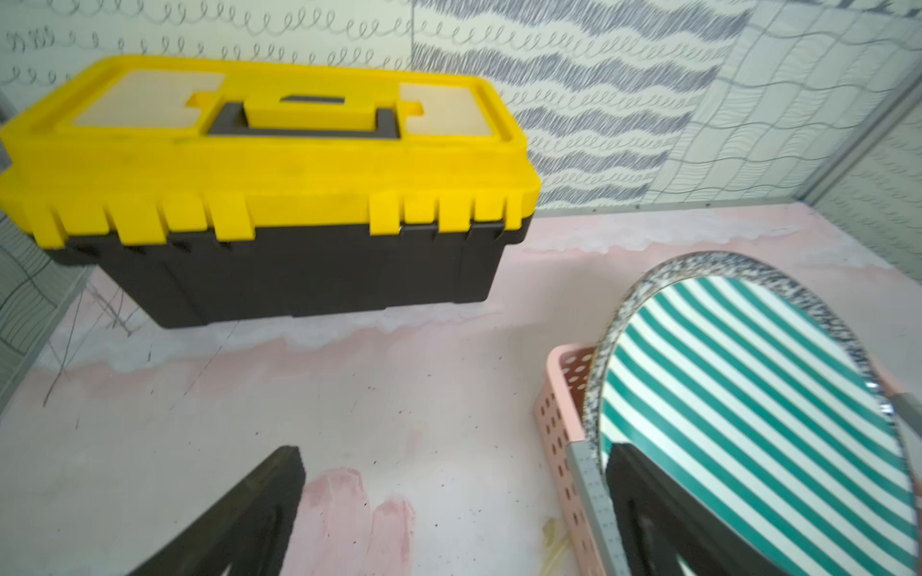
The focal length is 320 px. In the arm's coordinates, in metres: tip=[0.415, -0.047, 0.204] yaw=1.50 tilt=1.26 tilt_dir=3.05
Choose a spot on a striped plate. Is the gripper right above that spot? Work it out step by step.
Striped plate: pixel (738, 399)
Where the gripper would land: (436, 560)
Gap right in the image ≈ 0.230 m
Gap up in the image ≈ 0.084 m
Image right, in the arm's axes = (cos(yaw), sin(yaw)) = (cos(1.50), sin(1.50)) = (0.071, 0.997)
Image up, in the arm's axes = (-sin(yaw), cos(yaw)) = (-0.997, 0.071)
Move = gap right × image right + gap up × image up = 0.230 × (0.071, 0.997) + 0.084 × (-0.997, 0.071) = (-0.067, 0.235) m
Target = tip + move = (0.415, -0.047) + (-0.067, 0.235) = (0.348, 0.188) m
Length of the move = √((-0.067)² + 0.235²) = 0.244 m
Lined up (within 0.02 m)? 0.244 ≥ 0.02, so no
